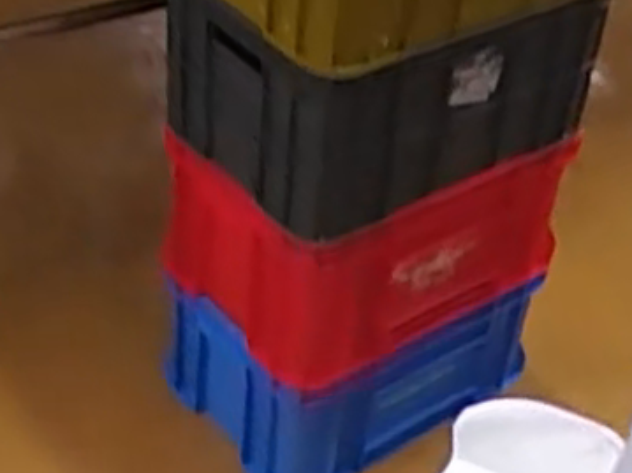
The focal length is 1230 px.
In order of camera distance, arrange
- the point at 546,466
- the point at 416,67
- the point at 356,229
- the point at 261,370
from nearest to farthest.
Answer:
the point at 546,466, the point at 416,67, the point at 356,229, the point at 261,370

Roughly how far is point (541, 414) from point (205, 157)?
102.0 centimetres

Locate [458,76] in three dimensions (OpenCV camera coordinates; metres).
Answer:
(0.182, -0.205, 1.566)

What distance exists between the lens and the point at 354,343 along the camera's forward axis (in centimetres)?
174.0

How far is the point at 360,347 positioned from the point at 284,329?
115 mm

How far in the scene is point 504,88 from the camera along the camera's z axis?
1.671m

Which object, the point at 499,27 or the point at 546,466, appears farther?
the point at 499,27

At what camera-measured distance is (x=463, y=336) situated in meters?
1.887

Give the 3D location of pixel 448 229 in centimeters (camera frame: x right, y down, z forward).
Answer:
(18.5, -1.0, 171.6)

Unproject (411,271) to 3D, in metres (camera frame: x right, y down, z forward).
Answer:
(0.133, 0.049, 1.715)

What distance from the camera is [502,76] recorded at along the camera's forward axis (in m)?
1.652

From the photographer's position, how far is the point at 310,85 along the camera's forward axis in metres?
1.468

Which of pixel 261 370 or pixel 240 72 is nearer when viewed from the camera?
pixel 240 72

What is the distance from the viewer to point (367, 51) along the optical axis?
4.607 feet

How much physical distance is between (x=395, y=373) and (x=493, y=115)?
1.446 ft

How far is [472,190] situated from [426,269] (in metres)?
0.136

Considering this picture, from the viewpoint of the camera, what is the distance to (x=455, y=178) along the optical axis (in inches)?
65.41

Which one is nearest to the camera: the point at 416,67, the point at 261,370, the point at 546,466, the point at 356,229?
the point at 546,466

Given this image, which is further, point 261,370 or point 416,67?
point 261,370

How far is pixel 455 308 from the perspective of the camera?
183.1 centimetres

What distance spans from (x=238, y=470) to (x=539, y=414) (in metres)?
1.176

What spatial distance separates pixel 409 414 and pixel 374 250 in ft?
1.362

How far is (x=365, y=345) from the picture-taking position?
5.714ft
